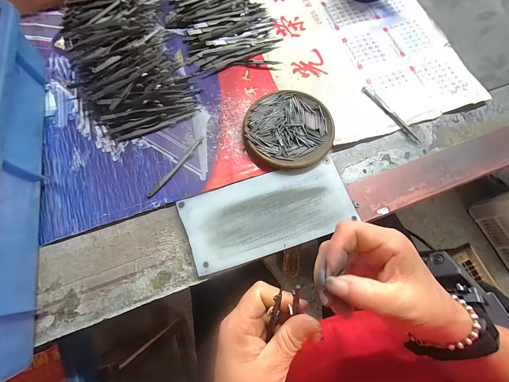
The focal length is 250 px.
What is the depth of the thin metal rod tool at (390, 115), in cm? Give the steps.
Opposite edges: (362, 86), (420, 142)
Real size across the view ≈ 11.0 cm
Size in the image = √((420 - 362)² + (142 - 86)²) = 81 px
Distance from the camera = focal length × real size / size in the image = 250 × 11.0 / 81 = 34.0 cm
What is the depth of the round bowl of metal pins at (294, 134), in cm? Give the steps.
Opposite edges: (242, 130), (335, 130)
Real size across the view ≈ 12.3 cm
Size in the image = 335 - 242 = 93 px
Distance from the camera = focal length × real size / size in the image = 250 × 12.3 / 93 = 33.1 cm
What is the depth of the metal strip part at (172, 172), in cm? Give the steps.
Opposite edges: (203, 137), (148, 198)
Real size across the view ≈ 10.5 cm
Size in the image = √((203 - 148)² + (198 - 137)²) = 82 px
Distance from the camera = focal length × real size / size in the image = 250 × 10.5 / 82 = 32.0 cm
